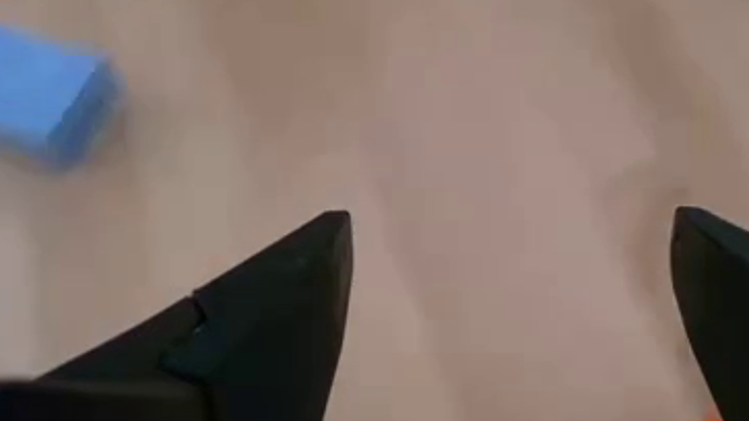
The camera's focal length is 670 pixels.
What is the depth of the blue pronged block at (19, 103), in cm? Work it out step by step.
Real size ≈ 4.5 cm
Edges: (5, 142), (44, 40)
Apparent size = √((44 − 5)² + (142 − 40)²) = 109 px
Depth = focal length × real size ÷ apparent size = 670 × 4.5 ÷ 109 = 27.7 cm
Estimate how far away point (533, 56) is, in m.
0.344
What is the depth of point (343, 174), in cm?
30.2
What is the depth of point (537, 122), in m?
0.326
